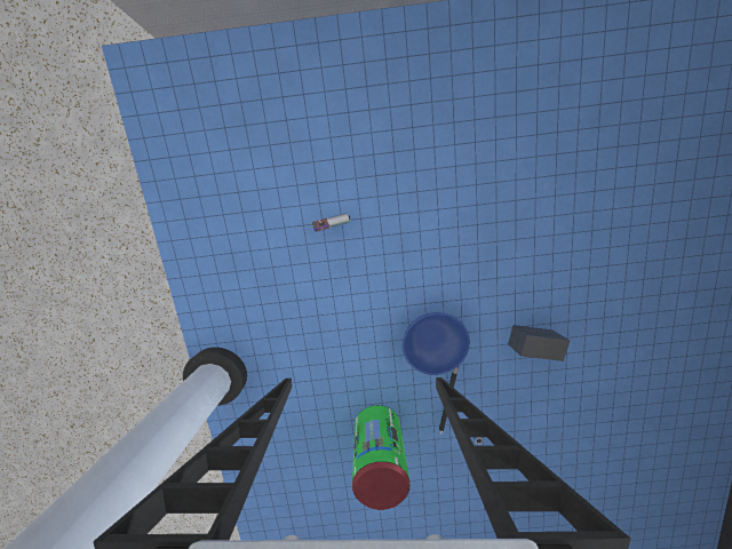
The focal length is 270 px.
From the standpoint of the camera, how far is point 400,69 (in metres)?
0.33

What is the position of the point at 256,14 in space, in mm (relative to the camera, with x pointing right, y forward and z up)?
(-168, 412, 400)

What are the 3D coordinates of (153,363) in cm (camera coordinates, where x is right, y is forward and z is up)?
(-106.2, 134.2, -44.4)

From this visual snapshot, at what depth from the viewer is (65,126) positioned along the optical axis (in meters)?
1.11

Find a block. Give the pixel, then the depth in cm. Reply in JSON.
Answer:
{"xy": [538, 343], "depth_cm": 37.5}

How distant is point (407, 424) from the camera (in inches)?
17.49

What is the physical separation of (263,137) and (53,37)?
148.5 centimetres

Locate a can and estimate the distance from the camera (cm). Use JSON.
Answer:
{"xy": [379, 459], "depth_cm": 33.5}

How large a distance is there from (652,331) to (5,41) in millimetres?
2188

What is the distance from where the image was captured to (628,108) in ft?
1.13

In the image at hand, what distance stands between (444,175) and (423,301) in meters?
0.18

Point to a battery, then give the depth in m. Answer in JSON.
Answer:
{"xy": [331, 222], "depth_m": 0.359}

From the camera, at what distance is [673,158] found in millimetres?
358

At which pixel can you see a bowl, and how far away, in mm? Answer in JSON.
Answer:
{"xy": [436, 343], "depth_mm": 409}

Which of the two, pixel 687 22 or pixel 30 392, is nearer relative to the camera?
pixel 687 22

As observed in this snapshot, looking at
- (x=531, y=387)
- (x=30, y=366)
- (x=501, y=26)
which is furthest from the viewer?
(x=30, y=366)

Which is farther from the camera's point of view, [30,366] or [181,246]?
[30,366]

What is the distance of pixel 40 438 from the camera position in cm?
143.3

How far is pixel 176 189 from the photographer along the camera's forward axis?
1.188 feet

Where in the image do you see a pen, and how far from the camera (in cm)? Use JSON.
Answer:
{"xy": [444, 416], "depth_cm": 43.2}

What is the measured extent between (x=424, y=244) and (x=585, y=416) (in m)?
0.40

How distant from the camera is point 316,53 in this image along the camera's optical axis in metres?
0.33
